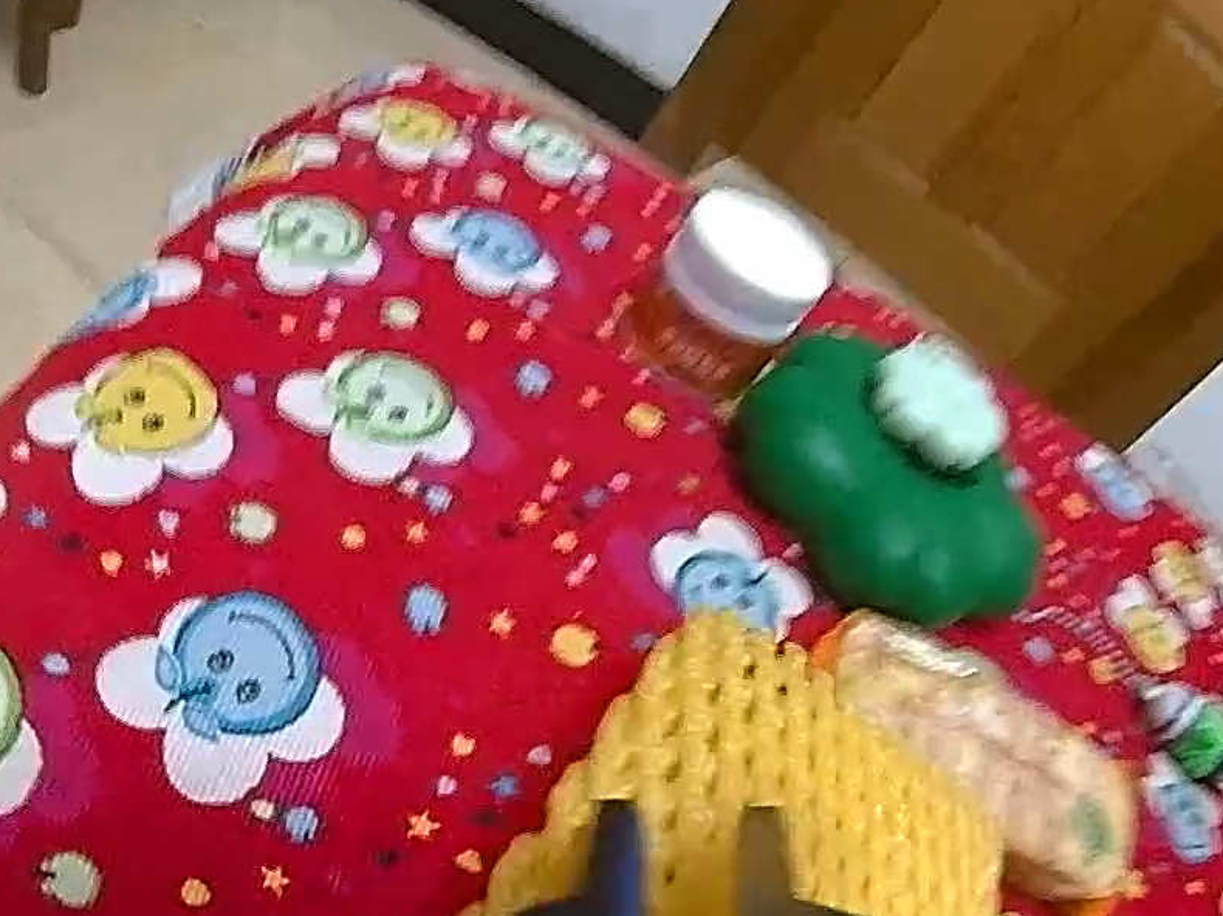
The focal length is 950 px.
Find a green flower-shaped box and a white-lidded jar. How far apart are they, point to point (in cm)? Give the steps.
Green flower-shaped box: at (906, 537), depth: about 22.5 cm
White-lidded jar: at (742, 279), depth: about 22.2 cm
Gap across the image: about 7.4 cm
Depth gap = 22.5 - 22.2 = 0.3 cm
Total distance = sqrt(gap across the image^2 + depth gap^2) = sqrt(7.4^2 + 0.3^2) = 7.4 cm
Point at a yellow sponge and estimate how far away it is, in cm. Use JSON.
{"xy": [725, 726], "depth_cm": 15.1}
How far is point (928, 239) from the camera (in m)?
1.626
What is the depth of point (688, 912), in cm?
13.2
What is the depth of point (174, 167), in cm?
97.2
